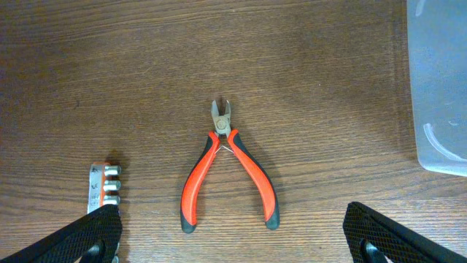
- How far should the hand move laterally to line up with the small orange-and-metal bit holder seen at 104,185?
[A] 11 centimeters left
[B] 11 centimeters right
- A
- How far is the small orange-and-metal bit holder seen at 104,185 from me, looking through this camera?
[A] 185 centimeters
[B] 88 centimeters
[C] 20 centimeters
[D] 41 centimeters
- C
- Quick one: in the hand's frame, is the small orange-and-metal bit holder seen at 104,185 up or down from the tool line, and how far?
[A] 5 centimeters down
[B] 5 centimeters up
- A
